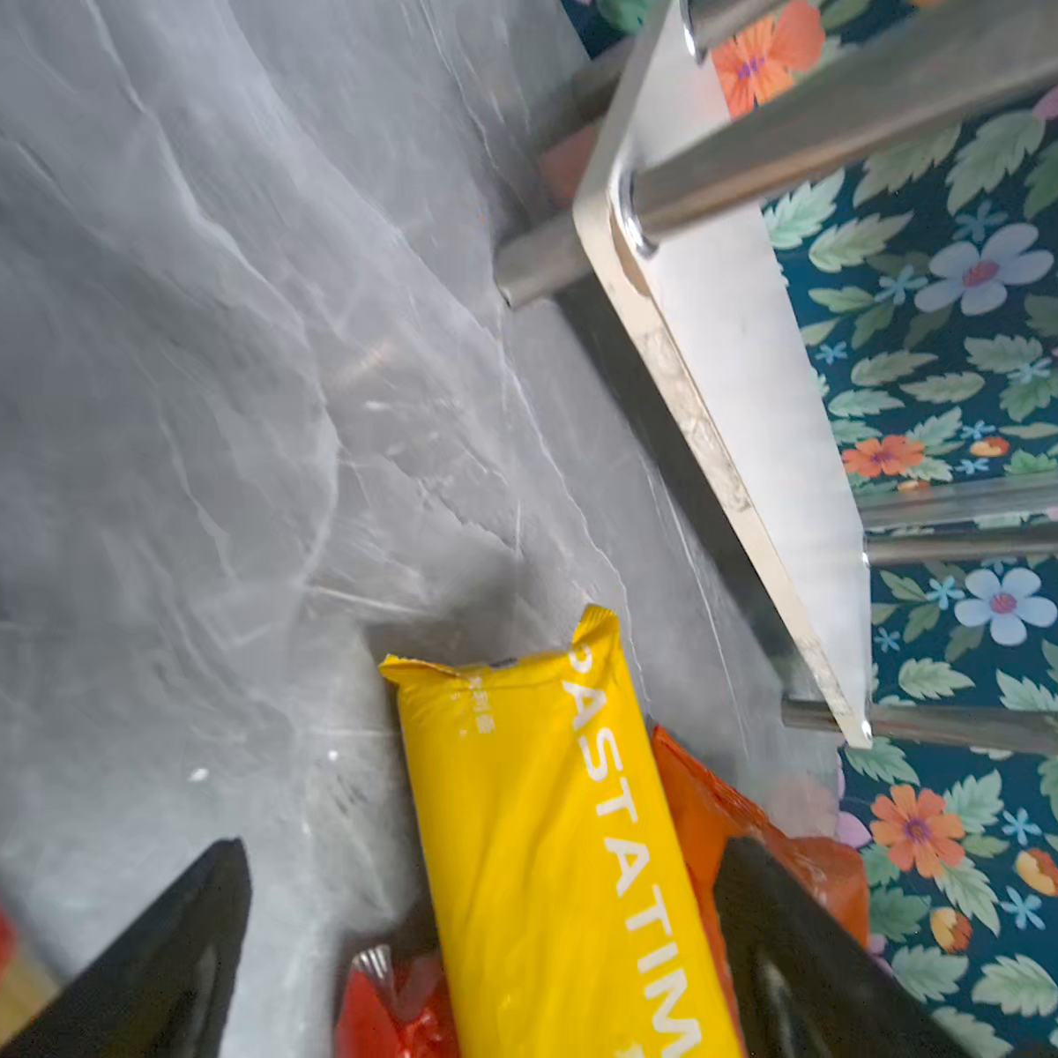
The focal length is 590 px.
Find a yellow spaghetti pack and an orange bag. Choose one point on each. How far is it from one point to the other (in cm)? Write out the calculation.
Yellow spaghetti pack: pixel (568, 920), depth ≈ 16.6 cm
Orange bag: pixel (715, 817), depth ≈ 30.7 cm
Difference in the image plane ≈ 10.1 cm
Depth difference = 30.7 - 16.6 = 14.1 cm
Straight-line distance = sqrt(difference in the image plane^2 + depth difference^2) = sqrt(10.1^2 + 14.1^2) = 17.3 cm
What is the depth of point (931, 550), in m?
0.554
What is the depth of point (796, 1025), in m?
0.077
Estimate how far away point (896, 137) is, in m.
0.178
